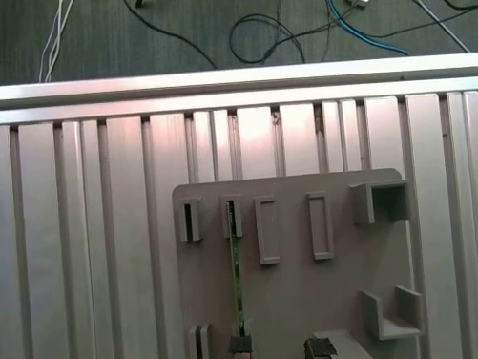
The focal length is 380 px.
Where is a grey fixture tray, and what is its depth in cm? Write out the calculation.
Pixel: (325, 263)
Endpoints: (183, 307), (410, 289)
Apparent span = sqrt((410 - 183)^2 + (307 - 289)^2) = 228 px
True span: about 20.3 cm
Distance from the camera = focal length * true span / apparent span = 380 * 20.3 / 228 = 33.8 cm
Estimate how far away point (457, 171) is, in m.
0.351
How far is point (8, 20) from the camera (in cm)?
118.2
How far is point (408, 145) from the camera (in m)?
0.353
